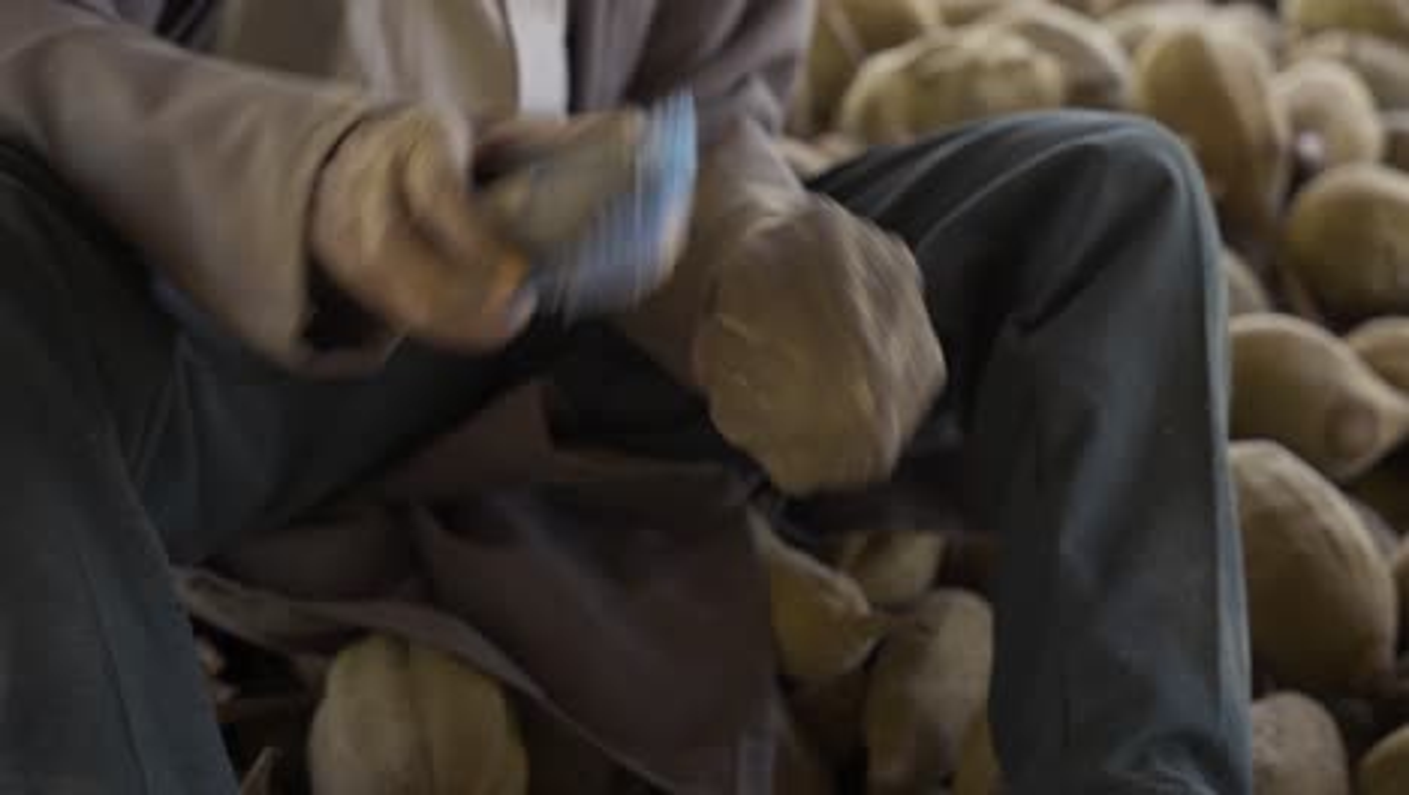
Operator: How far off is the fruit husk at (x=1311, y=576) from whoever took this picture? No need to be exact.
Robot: 167cm.
